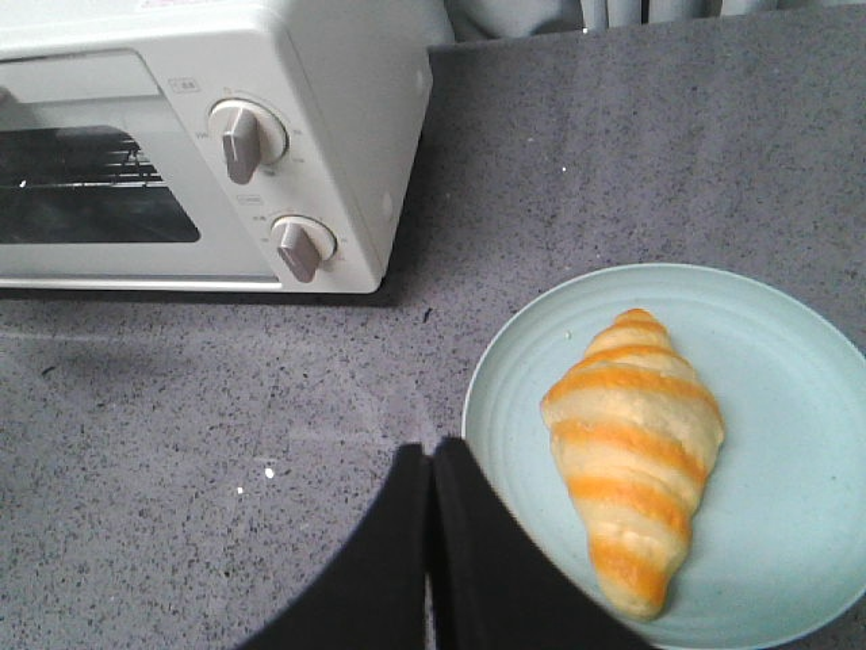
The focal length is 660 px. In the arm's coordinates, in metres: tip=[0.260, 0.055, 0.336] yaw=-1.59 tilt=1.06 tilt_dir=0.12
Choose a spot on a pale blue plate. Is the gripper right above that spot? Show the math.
Pale blue plate: pixel (774, 568)
Spot straight below the gripper: below the picture
Offset right in the picture ≈ 0.099 m
Offset up in the picture ≈ 0.045 m
Picture right, in the arm's axes = (cos(yaw), sin(yaw)) = (cos(-1.59), sin(-1.59)) = (-0.019, -1.000)
Picture up, in the arm's axes = (-sin(yaw), cos(yaw)) = (1.000, -0.019)
Move = offset right × picture right + offset up × picture up = 0.099 × (-0.019, -1.000) + 0.045 × (1.000, -0.019) = (0.043, -0.100) m
Target = tip + move = (0.260, 0.055) + (0.043, -0.100) = (0.303, -0.045) m
Length of the move = √(0.043² + (-0.100)²) = 0.109 m
Lined up (within 0.02 m)? 0.109 ≥ 0.02, so no
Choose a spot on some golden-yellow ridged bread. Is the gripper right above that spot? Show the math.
Golden-yellow ridged bread: pixel (632, 419)
Spot straight below the gripper: below the picture
Offset right in the picture ≈ 0.050 m
Offset up in the picture ≈ 0.100 m
Picture right, in the arm's axes = (cos(yaw), sin(yaw)) = (cos(-1.59), sin(-1.59)) = (-0.019, -1.000)
Picture up, in the arm's axes = (-sin(yaw), cos(yaw)) = (1.000, -0.019)
Move = offset right × picture right + offset up × picture up = 0.050 × (-0.019, -1.000) + 0.100 × (1.000, -0.019) = (0.099, -0.052) m
Target = tip + move = (0.260, 0.055) + (0.099, -0.052) = (0.359, 0.003) m
Length of the move = √(0.099² + (-0.052)²) = 0.112 m
Lined up (within 0.02 m)? 0.112 ≥ 0.02, so no
